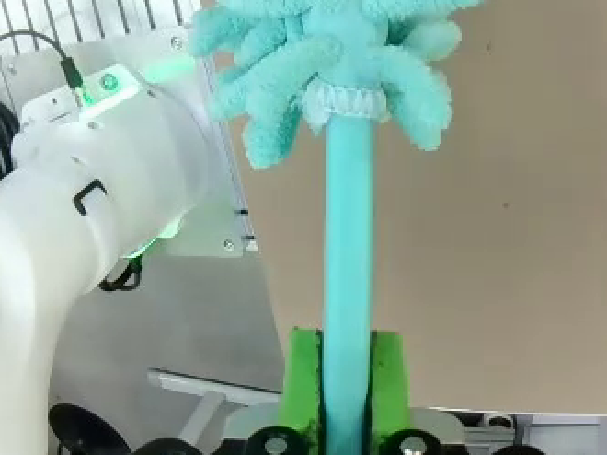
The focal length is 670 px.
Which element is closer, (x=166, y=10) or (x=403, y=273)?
(x=403, y=273)

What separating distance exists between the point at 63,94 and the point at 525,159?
1.592 ft

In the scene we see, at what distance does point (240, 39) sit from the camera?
0.138m

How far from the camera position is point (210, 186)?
589 mm

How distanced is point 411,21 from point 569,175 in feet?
0.949

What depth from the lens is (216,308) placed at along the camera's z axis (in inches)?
65.00

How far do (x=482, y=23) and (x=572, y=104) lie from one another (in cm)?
7.0

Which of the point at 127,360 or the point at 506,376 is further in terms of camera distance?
the point at 127,360

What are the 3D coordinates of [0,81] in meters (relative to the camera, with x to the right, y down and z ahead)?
(-0.350, -0.164, 0.711)

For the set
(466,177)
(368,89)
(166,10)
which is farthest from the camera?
(166,10)

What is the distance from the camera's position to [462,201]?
1.387 feet

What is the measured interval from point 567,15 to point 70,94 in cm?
50.8

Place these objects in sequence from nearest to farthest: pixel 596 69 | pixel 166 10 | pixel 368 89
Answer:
pixel 368 89
pixel 596 69
pixel 166 10

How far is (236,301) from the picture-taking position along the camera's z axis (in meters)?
1.613

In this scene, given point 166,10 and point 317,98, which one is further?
point 166,10

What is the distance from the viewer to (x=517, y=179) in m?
0.400

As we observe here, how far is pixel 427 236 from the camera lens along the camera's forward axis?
44.6cm

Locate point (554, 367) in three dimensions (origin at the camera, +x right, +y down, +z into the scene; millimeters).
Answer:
(183, 104, 462)

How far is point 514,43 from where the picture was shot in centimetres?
35.6

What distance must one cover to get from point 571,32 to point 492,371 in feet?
0.852

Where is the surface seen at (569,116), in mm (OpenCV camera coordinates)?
(154, -62, 366)

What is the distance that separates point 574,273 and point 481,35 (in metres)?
0.169

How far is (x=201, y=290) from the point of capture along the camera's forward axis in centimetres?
164.4
